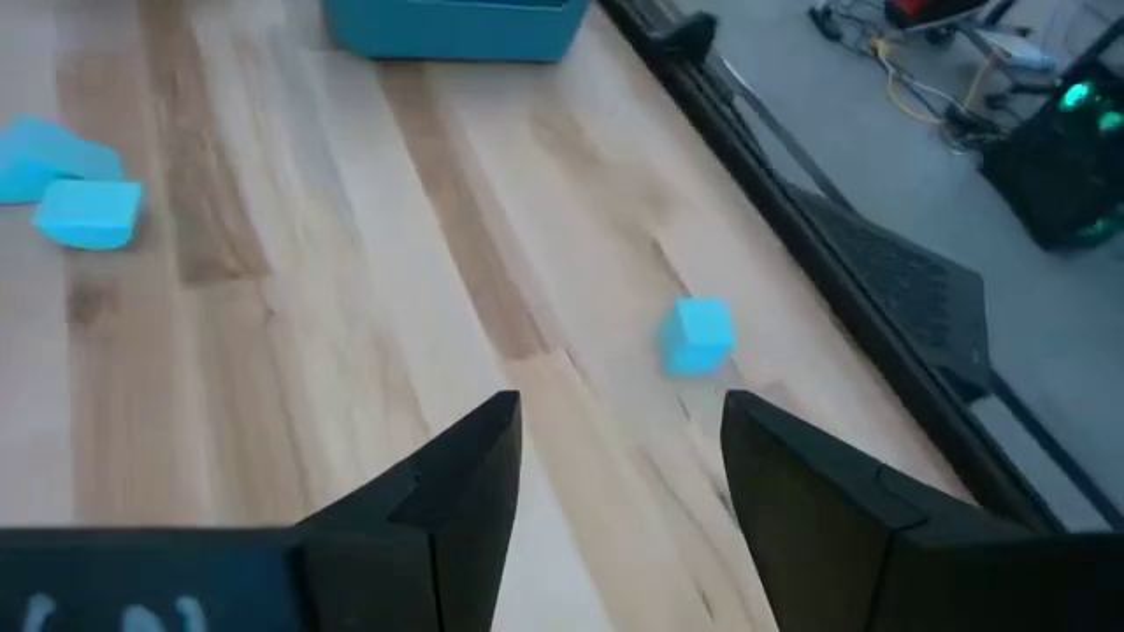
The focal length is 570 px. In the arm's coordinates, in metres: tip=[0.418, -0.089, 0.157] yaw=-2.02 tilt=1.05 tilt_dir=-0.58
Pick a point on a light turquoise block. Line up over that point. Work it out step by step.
Light turquoise block: at (44, 155)
Spot straight below the gripper: (513, 607)
Gap right in the image: about -0.244 m
Gap up in the image: about 0.180 m
Image right, in the arm's axes = (cos(yaw), sin(yaw)) = (cos(-2.02), sin(-2.02)) = (-0.434, -0.901)
Image up, in the arm's axes = (-sin(yaw), cos(yaw)) = (0.901, -0.434)
Move = gap right * image right + gap up * image up = -0.244 * (-0.434, -0.901) + 0.180 * (0.901, -0.434) = (0.268, 0.142) m
Goal = tip + move = (0.418, -0.089) + (0.268, 0.142) = (0.686, 0.053) m
Length of the move = sqrt(0.268^2 + 0.142^2) = 0.303 m
Lined up before the move (within 0.02 m)? 0.303 >= 0.02, so no
